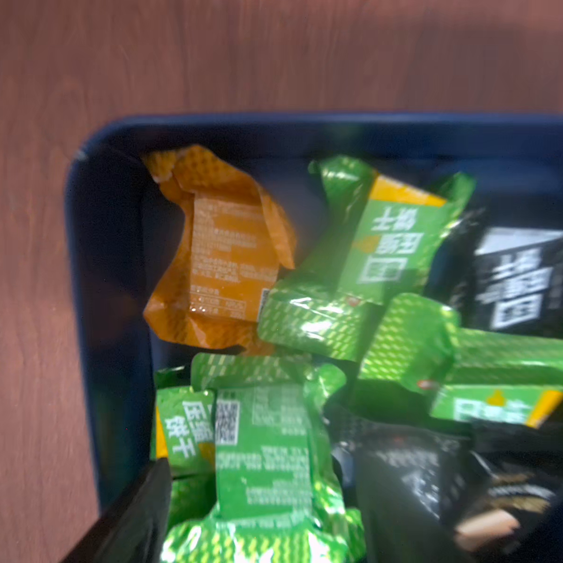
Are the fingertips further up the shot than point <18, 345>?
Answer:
No.
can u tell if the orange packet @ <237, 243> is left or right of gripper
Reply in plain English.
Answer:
Confirmed: left.
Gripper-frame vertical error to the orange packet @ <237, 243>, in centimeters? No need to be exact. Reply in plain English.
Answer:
It's 5 centimetres up.
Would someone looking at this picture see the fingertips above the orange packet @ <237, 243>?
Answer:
No.
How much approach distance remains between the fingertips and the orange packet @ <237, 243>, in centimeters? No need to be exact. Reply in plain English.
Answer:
5 centimetres or so.
